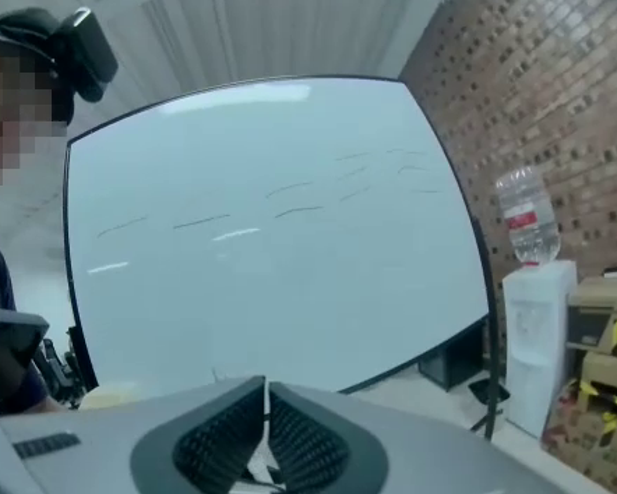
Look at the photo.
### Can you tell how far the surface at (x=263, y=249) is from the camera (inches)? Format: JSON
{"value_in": 17.5}

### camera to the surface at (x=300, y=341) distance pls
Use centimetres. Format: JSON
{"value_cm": 42.9}

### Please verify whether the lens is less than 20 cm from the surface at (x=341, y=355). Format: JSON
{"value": false}

